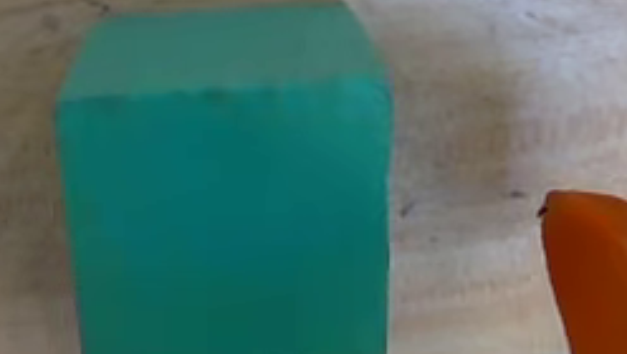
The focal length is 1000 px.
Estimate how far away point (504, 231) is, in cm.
16.8
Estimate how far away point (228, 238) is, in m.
0.124
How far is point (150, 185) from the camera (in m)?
0.121
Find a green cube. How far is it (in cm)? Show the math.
Pixel: (221, 135)
Opposite edges: (67, 198), (385, 185)
Span in pixels = sqrt((385 - 67)**2 + (198 - 185)**2) = 318 px
Physical span ~ 3.9 cm
Distance from the camera = focal length * physical span / span in pixels = 1000 * 3.9 / 318 = 12.3 cm
